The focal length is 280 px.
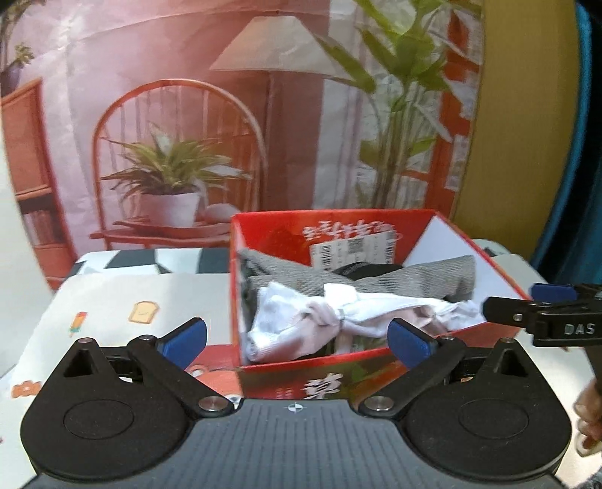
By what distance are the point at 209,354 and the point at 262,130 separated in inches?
16.36

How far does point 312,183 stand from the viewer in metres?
0.591

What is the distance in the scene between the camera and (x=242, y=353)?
0.176m

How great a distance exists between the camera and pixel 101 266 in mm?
432

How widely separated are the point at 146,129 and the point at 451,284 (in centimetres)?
58.7

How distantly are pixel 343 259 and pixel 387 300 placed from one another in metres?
0.152

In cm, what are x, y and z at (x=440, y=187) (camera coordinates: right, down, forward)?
(35.3, -15.7, 61.6)

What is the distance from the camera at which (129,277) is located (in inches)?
16.29

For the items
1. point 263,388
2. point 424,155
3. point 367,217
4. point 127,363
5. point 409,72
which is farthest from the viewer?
point 424,155

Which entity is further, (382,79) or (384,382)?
(382,79)

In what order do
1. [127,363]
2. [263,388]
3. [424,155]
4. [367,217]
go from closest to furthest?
1. [127,363]
2. [263,388]
3. [367,217]
4. [424,155]

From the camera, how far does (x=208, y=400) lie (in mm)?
59

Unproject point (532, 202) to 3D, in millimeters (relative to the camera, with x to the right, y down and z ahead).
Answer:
(606, -125, 523)

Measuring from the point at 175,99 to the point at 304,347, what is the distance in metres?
0.503

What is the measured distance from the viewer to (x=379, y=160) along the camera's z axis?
57.3 centimetres

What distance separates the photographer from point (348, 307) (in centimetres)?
23.7

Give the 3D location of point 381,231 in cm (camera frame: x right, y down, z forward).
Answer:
(12.0, -2.7, 38.5)

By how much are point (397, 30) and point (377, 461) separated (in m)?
0.638

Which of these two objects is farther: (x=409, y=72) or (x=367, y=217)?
(x=409, y=72)

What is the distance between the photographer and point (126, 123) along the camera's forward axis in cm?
45.4

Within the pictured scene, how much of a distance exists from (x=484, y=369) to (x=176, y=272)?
45.1 cm

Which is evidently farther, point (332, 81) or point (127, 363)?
point (332, 81)

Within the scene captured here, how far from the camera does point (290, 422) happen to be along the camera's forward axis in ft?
0.175
